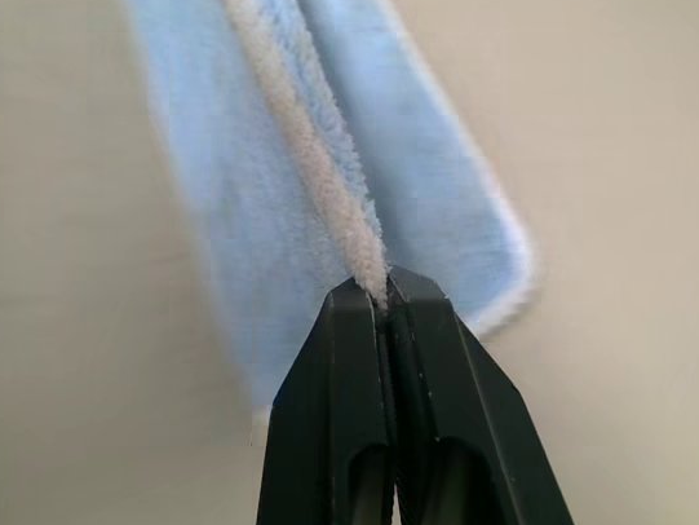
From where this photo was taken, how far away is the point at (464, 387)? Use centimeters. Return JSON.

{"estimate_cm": 6.4}

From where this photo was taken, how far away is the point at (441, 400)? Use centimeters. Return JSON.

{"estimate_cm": 6.2}

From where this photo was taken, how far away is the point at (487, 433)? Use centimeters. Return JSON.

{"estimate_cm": 6.0}

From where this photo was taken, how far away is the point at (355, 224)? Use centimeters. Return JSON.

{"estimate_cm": 9.1}

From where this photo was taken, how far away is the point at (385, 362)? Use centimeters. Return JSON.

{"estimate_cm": 7.2}

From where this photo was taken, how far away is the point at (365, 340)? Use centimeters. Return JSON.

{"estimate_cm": 7.1}

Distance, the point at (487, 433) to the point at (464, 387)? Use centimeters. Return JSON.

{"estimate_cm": 0.6}

